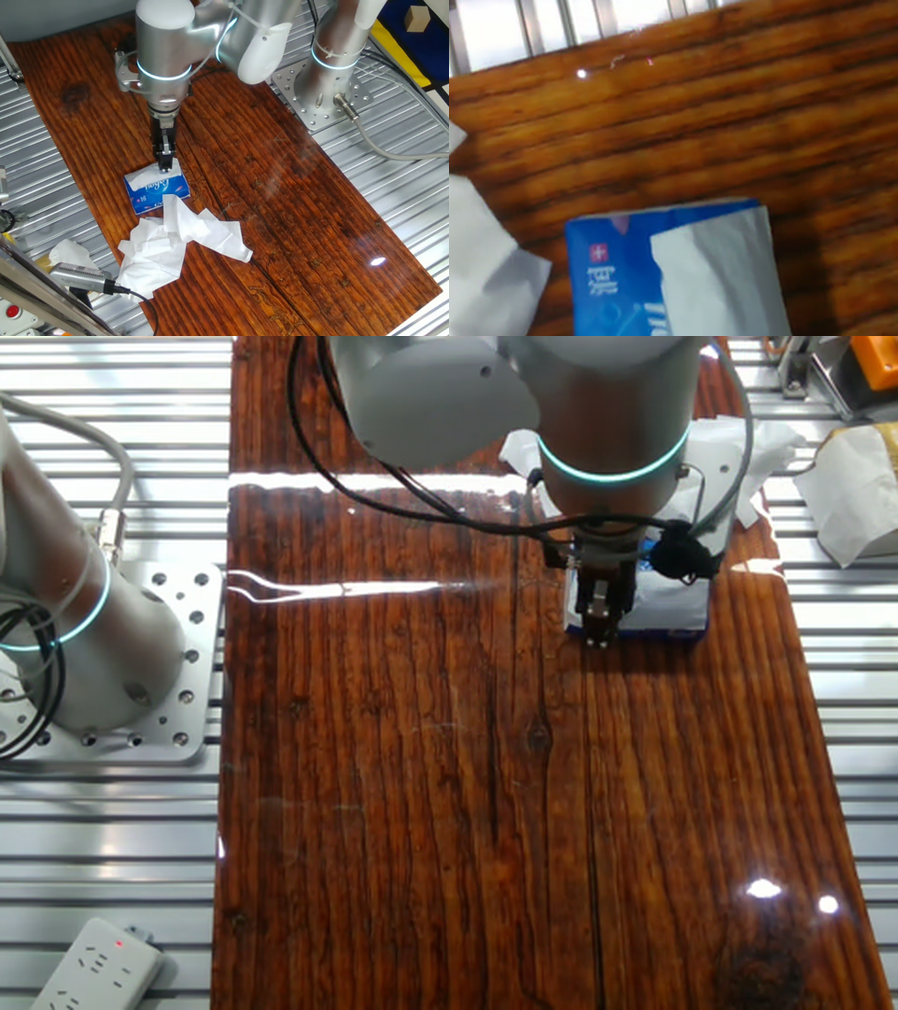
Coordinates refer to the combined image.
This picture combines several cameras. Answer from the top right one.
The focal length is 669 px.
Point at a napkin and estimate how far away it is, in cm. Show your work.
Pixel: (720, 305)
Endpoints: (670, 320), (781, 296)
Size in pixels = √((781 − 670)² + (320 − 296)²) = 114 px
Actual size ≈ 5.4 cm
Distance = focal length × actual size ÷ size in pixels = 669 × 5.4 ÷ 114 = 31.7 cm
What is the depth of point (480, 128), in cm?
35.3
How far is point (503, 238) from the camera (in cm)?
32.2
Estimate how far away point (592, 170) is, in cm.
35.7
